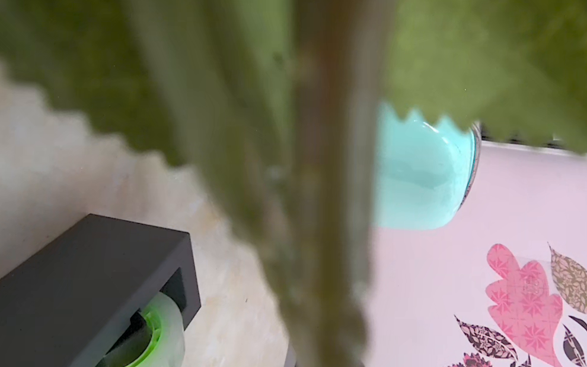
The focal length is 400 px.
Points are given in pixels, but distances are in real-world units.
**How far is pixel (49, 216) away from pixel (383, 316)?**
I'd say 569 millimeters.

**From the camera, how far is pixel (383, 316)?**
The depth is 655 millimeters.

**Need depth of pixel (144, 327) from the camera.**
158 millimeters.

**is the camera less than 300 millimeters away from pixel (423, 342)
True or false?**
false

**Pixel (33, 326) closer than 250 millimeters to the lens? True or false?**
true

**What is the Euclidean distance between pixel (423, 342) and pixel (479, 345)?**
Estimated: 84 millimeters.

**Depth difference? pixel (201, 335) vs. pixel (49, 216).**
Roughly 151 millimeters farther from the camera.

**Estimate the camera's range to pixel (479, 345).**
Depth: 608 millimeters.

